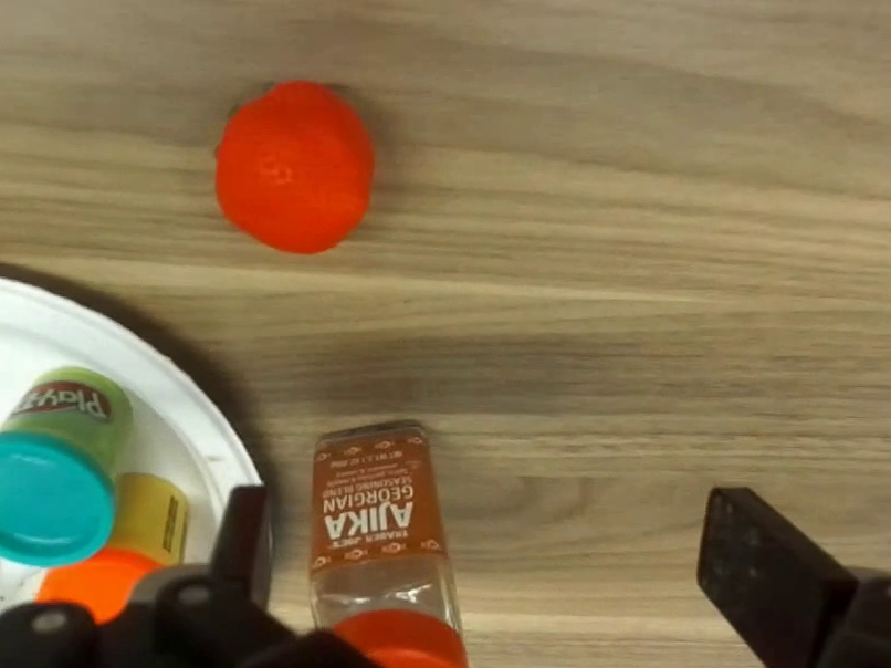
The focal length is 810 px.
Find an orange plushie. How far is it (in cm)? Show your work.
Position in the image: (295, 145)
Endpoints: (284, 250), (304, 81)
Apparent size = √((304 - 284)² + (250 - 81)²) = 170 px
True size ≈ 4.5 cm
Distance = focal length × true size / apparent size = 810 × 4.5 / 170 = 21.4 cm
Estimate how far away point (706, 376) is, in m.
0.291
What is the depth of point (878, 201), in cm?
25.7
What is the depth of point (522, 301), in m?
0.275
